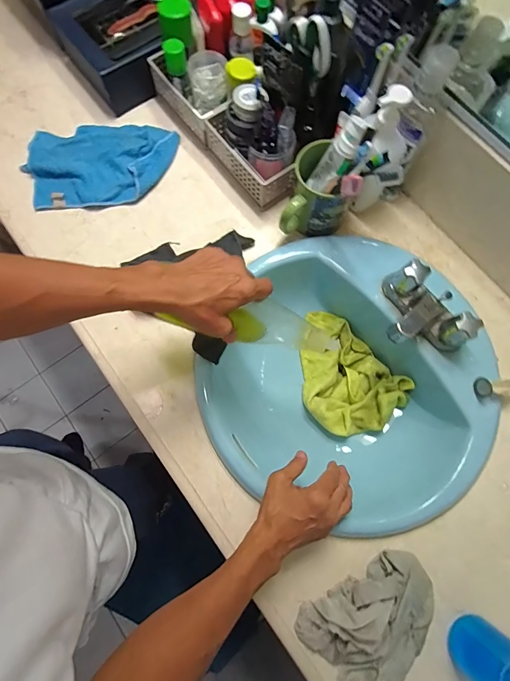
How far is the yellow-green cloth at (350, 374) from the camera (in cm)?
62.7
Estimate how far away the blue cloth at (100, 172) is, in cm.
62.6
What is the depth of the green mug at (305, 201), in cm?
56.3
